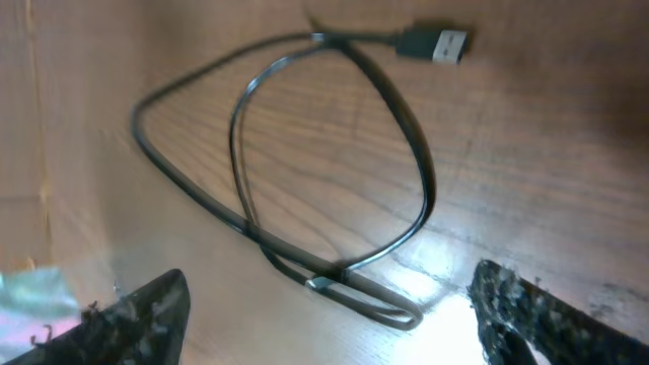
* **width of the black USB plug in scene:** 1.4 cm
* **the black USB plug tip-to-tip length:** 3.6 cm
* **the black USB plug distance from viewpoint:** 16.0 cm
